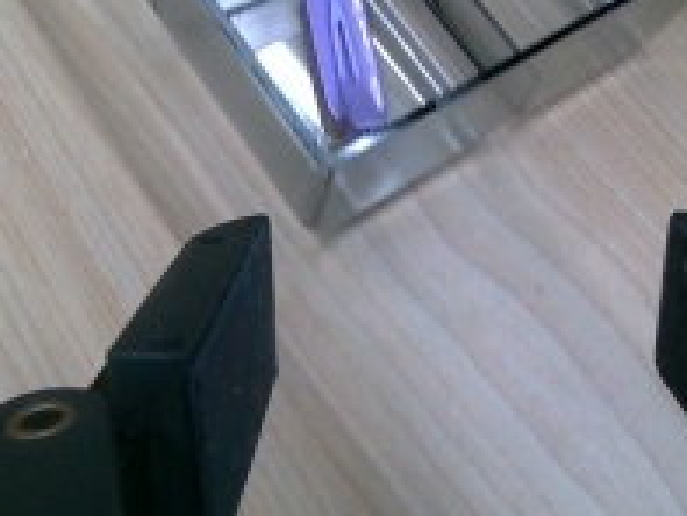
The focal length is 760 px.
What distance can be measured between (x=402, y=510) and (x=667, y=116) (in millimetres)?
125

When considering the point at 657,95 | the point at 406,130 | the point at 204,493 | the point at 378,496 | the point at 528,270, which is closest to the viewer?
the point at 204,493

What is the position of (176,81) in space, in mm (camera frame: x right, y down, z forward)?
(-39, -42, 181)

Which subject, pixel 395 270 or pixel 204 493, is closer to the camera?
pixel 204 493

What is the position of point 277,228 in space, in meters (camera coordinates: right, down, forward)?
(-0.014, -0.007, 0.173)

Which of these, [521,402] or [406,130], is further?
[521,402]

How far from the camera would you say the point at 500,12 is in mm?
198

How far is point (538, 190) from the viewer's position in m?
0.186

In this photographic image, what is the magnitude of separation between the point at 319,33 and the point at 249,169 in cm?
3.8

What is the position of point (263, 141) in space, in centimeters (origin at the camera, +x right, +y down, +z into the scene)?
(-1.7, -2.6, 16.6)

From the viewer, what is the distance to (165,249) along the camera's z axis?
0.168m

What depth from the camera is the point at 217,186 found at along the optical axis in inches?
6.84

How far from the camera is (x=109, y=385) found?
0.230 feet

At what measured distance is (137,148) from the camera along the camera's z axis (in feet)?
0.571

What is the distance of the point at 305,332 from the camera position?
0.545 ft

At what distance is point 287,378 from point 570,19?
12.3cm

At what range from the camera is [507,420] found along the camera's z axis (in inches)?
6.56

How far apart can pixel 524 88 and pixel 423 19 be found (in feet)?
0.138

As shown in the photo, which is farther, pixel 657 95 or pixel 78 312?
pixel 657 95

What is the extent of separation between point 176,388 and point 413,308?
106mm

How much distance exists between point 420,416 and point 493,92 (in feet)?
0.230

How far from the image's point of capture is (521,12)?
19.9 cm

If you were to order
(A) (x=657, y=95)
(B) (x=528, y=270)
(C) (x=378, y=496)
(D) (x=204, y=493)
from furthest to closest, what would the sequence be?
(A) (x=657, y=95) > (B) (x=528, y=270) > (C) (x=378, y=496) > (D) (x=204, y=493)
